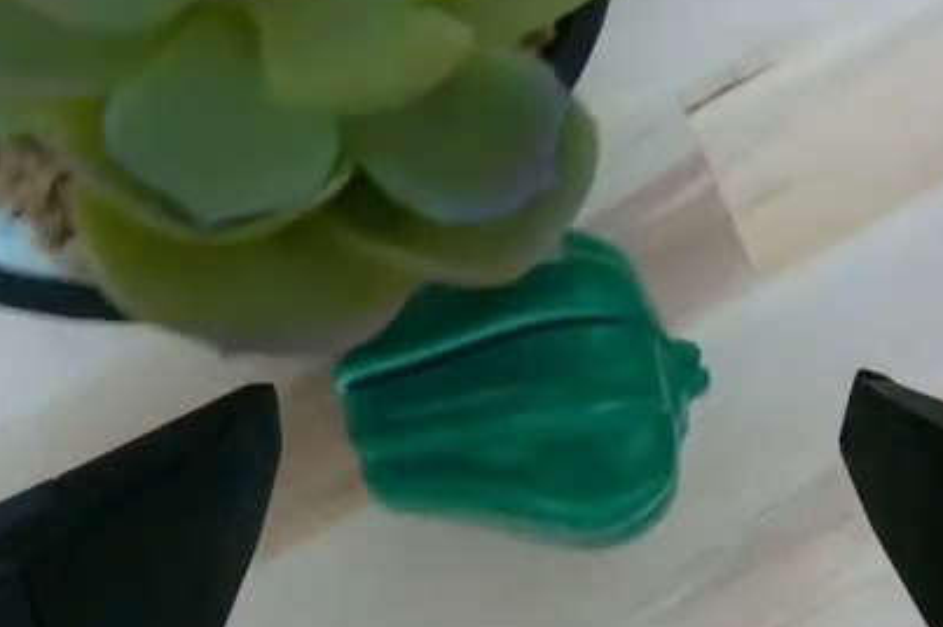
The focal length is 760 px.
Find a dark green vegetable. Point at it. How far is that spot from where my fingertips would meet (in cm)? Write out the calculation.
Where the fingertips would meet: pixel (557, 414), depth ~ 11.0 cm
Dark green vegetable: pixel (525, 396), depth ~ 10.8 cm
Ahead = object depth - fingertip depth = 10.8 - 11.0 = -0.2 cm
Right of the fingertips ~ -0.5 cm
Down from the fingertips ~ -0.3 cm
Distance = sqrt(ahead**2 + right**2 + down**2) = sqrt((-0.2)**2 + (-0.5)**2 + (-0.3)**2) = 0.6 cm
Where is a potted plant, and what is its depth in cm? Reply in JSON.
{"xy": [235, 66], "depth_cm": 6.0}
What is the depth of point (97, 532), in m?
0.07
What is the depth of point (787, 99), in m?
0.15
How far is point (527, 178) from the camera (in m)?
0.07
